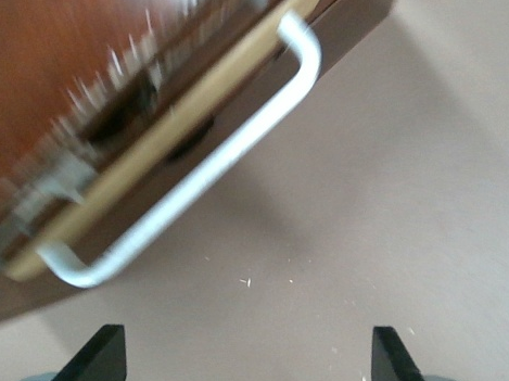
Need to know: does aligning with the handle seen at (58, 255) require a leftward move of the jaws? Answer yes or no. Yes.
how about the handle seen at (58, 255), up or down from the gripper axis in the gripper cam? Up.
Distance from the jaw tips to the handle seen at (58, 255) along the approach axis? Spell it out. Four centimetres.
